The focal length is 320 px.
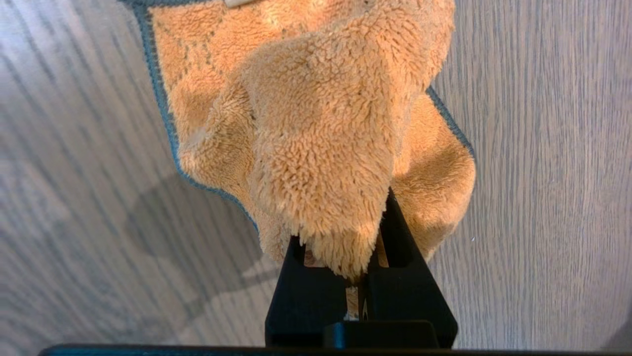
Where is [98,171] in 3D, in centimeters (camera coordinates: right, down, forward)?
(-10.2, -0.3, 15.0)

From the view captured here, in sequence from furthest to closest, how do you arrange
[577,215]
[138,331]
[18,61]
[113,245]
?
1. [577,215]
2. [138,331]
3. [113,245]
4. [18,61]

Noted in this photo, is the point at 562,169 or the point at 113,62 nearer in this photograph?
the point at 113,62

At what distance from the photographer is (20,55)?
0.421ft

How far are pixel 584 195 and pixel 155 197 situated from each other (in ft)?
0.90

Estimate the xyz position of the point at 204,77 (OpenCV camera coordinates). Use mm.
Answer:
(-46, -42, 134)

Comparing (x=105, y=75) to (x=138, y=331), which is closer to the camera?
(x=105, y=75)

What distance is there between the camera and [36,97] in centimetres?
13.5

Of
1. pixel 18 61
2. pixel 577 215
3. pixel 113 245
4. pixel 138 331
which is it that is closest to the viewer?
pixel 18 61

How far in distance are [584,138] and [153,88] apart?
25.4 centimetres

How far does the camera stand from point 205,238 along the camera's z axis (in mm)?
173

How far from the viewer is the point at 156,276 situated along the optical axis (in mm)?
175

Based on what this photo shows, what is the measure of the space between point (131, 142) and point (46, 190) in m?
0.05

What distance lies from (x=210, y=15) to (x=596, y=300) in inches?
13.57

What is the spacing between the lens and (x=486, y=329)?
0.769 ft

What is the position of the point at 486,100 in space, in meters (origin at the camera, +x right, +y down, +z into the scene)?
(0.097, -0.043, 0.175)

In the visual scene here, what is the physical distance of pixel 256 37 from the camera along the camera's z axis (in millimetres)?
134

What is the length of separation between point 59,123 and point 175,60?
61 mm

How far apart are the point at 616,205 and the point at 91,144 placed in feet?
1.10

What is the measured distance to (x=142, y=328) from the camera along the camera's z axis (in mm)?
185

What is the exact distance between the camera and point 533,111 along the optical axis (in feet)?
0.61

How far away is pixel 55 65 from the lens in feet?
0.43

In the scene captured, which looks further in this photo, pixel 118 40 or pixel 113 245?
pixel 113 245
